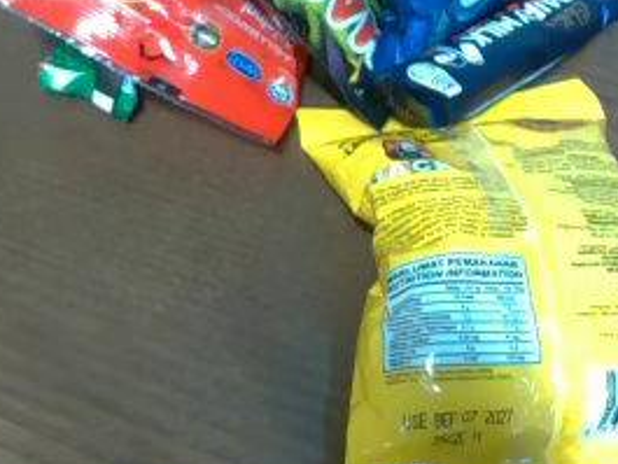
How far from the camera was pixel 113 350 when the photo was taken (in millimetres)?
223

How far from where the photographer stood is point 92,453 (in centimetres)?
20.3

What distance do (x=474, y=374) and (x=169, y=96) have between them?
14.7 centimetres

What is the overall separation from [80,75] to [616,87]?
0.220 meters

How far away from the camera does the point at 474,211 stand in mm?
221

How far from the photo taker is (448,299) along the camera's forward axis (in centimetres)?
20.2

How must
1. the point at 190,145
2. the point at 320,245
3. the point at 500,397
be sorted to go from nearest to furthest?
the point at 500,397
the point at 320,245
the point at 190,145

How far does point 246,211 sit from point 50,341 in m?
0.080

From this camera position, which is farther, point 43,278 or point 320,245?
point 320,245

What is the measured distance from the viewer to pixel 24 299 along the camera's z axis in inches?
9.02

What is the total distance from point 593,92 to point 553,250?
0.139 metres

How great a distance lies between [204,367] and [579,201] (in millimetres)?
122

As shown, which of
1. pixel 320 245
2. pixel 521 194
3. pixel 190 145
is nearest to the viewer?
pixel 521 194

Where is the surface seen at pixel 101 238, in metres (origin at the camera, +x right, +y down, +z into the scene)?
(-0.069, 0.002, 0.247)

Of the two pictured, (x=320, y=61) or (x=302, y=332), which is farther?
(x=320, y=61)

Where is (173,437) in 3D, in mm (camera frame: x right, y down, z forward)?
(-38, 58, 209)

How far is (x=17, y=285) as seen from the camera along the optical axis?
23.2 cm

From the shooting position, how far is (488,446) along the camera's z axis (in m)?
0.192

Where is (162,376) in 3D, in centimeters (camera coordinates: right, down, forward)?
(-4.4, 4.3, 22.0)

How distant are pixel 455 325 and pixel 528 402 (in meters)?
0.026

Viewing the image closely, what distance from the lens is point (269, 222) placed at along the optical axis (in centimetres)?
26.1

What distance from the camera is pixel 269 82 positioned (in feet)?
0.919

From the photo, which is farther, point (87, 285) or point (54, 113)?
point (54, 113)
